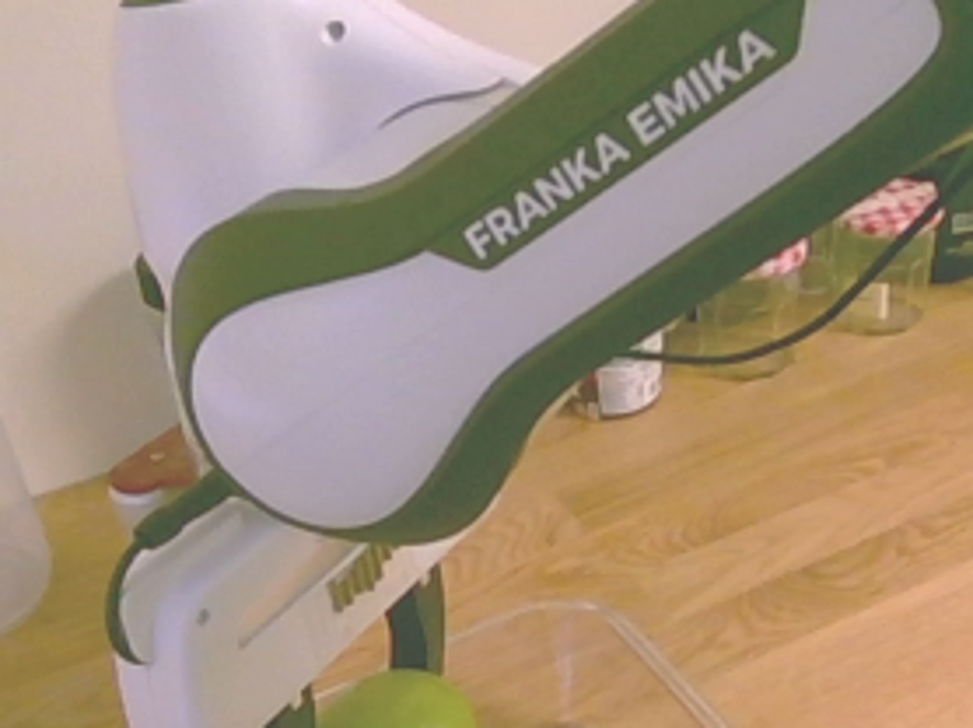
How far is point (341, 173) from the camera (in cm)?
35.7
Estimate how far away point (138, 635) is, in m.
0.450
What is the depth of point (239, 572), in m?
0.465
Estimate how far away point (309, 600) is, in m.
0.505
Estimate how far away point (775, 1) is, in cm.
26.9
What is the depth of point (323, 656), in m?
0.521
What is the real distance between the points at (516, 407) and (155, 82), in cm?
16.9
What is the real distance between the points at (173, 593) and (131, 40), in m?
0.172
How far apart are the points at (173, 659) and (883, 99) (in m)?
0.301
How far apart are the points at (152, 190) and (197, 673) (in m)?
0.157
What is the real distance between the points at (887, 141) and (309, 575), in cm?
30.3
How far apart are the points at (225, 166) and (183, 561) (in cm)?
13.3
